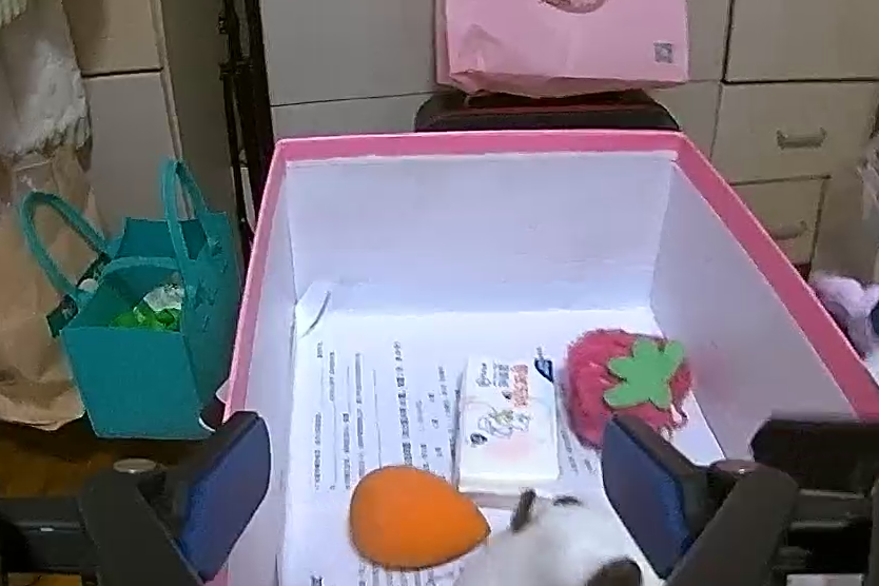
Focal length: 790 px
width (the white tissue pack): 1.7 inches
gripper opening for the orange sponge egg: 2.0 inches
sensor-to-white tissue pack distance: 13.6 inches
